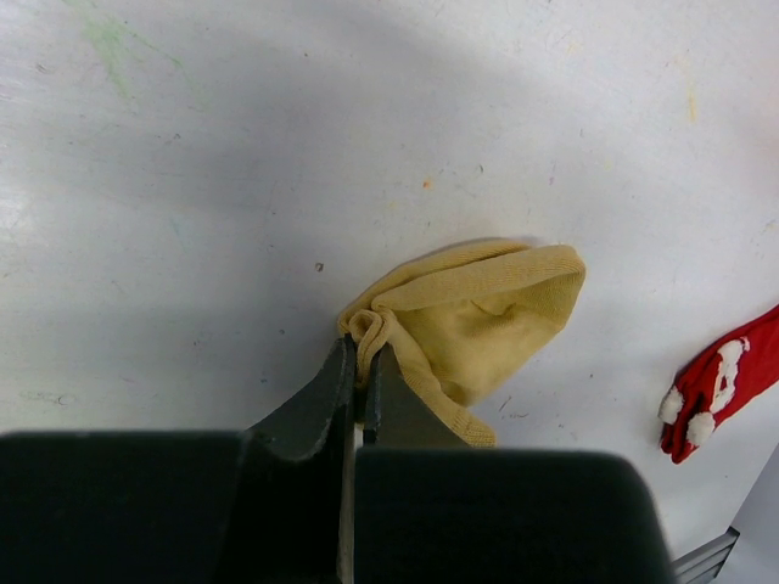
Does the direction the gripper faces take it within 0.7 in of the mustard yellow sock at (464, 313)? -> nope
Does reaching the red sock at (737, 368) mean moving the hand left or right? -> right
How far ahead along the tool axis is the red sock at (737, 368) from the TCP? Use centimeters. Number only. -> 9.3
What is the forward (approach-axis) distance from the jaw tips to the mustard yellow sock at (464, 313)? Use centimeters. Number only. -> 2.1
